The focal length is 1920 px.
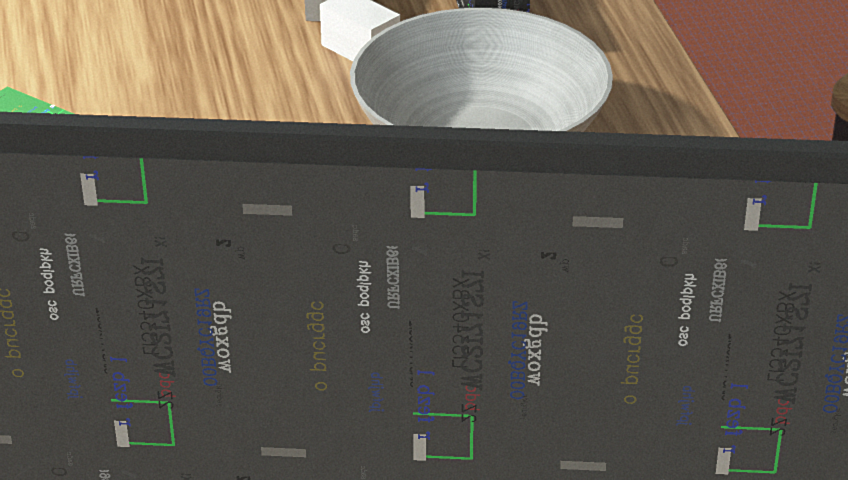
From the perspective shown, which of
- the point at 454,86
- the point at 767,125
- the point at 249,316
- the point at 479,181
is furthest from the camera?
the point at 767,125

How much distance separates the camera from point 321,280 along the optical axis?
1.818 ft

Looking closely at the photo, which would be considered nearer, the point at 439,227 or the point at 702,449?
the point at 439,227

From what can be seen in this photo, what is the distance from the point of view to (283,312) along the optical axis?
1.845 feet

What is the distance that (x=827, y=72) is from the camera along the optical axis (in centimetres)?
312.0

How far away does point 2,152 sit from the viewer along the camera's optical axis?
21.09 inches

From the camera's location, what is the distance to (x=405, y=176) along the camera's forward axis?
0.530m

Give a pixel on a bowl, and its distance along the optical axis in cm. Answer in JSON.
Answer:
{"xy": [481, 72], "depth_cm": 133.3}

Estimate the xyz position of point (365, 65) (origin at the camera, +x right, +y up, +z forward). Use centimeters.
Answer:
(-3.9, 11.7, 128.5)

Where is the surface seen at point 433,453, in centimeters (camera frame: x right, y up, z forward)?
(0.3, -6.6, 59.2)

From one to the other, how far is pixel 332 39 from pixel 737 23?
1968mm

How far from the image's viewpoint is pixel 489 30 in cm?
133.2

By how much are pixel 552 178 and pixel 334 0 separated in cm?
87.3

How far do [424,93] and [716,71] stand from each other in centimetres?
187.4

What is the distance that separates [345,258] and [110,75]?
849 millimetres

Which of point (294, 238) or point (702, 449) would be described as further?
point (702, 449)

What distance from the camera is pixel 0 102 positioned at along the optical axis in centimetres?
119.9

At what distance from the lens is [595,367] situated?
1.858 ft
